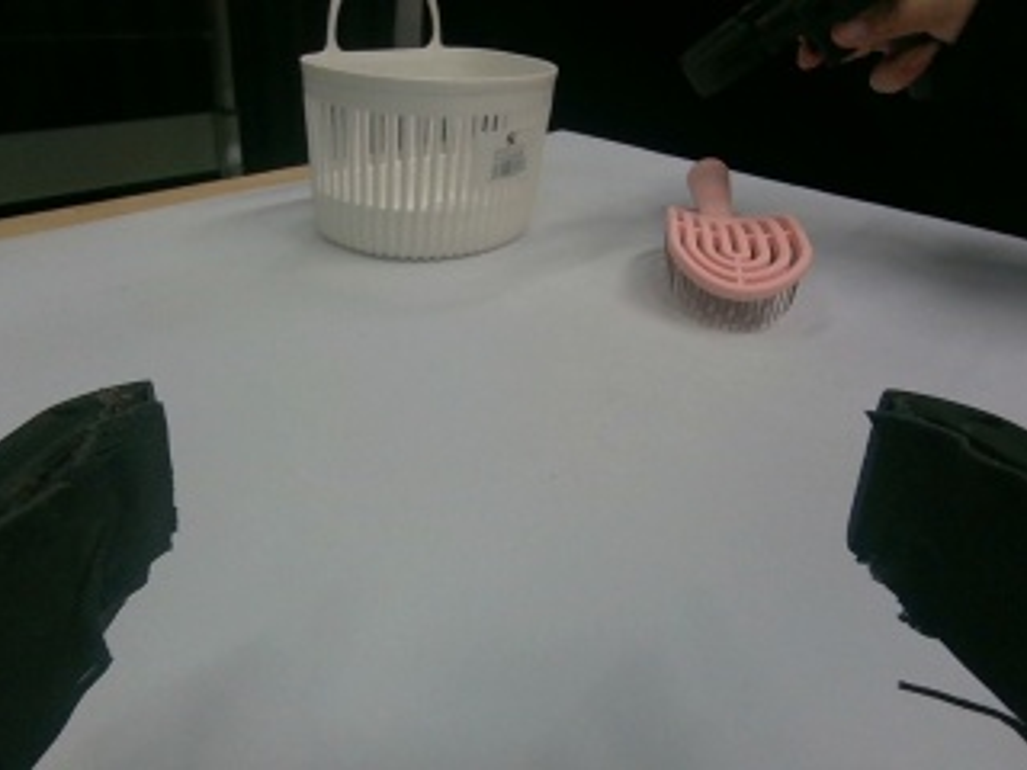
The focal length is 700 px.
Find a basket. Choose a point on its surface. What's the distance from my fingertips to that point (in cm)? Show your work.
Where the fingertips would meet: at (502, 431), depth ≈ 11.4 cm
Basket: at (428, 152), depth ≈ 37.5 cm
Forward = object depth − fingertip depth = 37.5 − 11.4 = 26.1 cm
Right of the fingertips ≈ -1.7 cm
Down from the fingertips ≈ -13.3 cm
Total distance = √(forward² + right² + down²) = √(26.1² + (-1.7)² + (-13.3)²) = 29.3 cm
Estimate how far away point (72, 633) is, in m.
0.067
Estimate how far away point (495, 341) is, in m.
0.336
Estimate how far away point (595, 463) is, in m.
0.259
